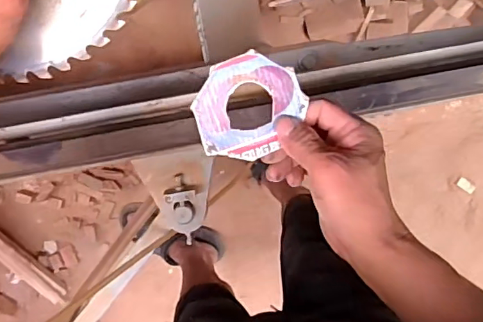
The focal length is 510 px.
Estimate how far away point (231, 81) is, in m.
0.400
